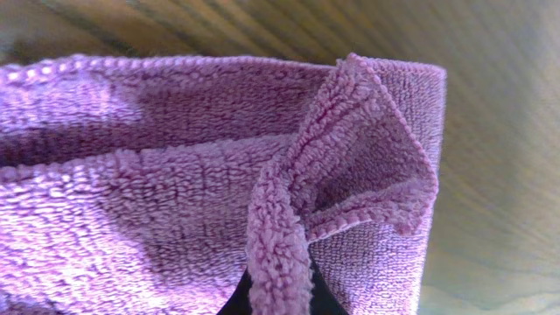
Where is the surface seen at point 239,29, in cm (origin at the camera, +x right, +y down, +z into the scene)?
(-1.3, -4.2, 9.3)

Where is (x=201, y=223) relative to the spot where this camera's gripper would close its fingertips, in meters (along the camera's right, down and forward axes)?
(-0.028, -0.010, 0.011)

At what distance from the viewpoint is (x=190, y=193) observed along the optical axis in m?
0.10

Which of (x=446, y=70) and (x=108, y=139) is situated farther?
(x=446, y=70)

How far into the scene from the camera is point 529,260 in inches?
9.35

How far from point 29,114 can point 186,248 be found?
65 mm

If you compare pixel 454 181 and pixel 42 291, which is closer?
pixel 42 291

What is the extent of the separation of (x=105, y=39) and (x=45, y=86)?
2.0cm

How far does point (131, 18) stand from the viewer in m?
0.08

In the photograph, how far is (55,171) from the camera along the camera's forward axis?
84 millimetres

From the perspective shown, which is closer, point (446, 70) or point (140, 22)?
point (140, 22)

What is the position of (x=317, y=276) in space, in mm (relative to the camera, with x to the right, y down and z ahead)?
(10, 29, 69)

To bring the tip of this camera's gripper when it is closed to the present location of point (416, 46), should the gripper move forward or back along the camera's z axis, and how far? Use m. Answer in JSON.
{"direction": "forward", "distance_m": 0.029}

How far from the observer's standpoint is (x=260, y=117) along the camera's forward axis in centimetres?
10.4

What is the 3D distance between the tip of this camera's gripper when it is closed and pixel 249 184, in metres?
0.03

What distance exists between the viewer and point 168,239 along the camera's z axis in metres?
0.10

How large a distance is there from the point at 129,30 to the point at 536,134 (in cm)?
23.6

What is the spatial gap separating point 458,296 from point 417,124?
157 mm

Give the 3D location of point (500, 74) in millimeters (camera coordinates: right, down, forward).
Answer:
(121, -44, 152)

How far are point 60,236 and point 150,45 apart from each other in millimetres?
67

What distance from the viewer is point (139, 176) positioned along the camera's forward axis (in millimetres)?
91

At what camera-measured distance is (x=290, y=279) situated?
0.07 m

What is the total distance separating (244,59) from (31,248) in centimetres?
9.0

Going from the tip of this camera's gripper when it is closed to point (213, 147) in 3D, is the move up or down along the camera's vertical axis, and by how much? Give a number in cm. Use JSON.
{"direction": "up", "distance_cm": 3.8}

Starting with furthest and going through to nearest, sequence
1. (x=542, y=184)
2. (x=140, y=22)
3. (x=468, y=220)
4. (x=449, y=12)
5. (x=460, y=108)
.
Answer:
(x=542, y=184) → (x=468, y=220) → (x=460, y=108) → (x=449, y=12) → (x=140, y=22)

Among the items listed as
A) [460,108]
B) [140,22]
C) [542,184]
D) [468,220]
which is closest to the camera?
[140,22]

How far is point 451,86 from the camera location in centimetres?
14.0
